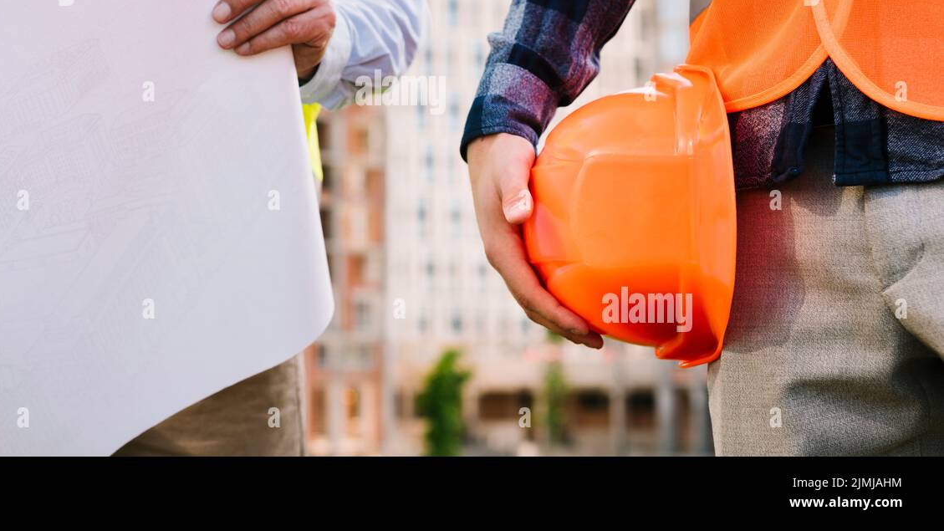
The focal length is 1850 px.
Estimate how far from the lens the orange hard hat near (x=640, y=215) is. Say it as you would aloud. One hundred fifty-two centimetres
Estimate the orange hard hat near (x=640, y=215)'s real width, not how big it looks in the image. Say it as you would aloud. Twenty-two centimetres
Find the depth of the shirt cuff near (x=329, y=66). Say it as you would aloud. One hundred eighty-six centimetres
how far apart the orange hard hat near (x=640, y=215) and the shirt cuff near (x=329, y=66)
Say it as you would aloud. Forty-six centimetres
